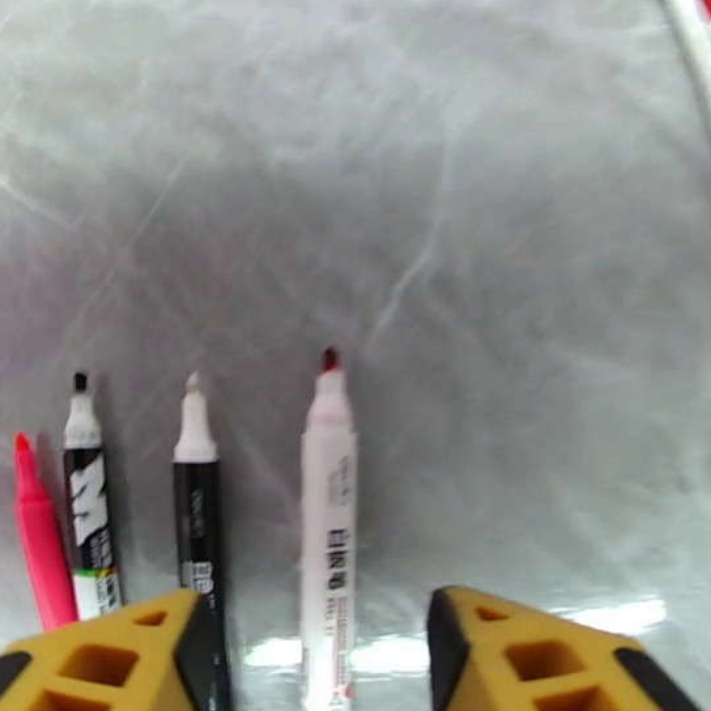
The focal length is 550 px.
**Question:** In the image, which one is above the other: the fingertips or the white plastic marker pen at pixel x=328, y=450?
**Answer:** the white plastic marker pen at pixel x=328, y=450

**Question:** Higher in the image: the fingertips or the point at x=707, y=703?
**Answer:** the fingertips

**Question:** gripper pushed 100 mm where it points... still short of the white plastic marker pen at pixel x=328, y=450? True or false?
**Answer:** false

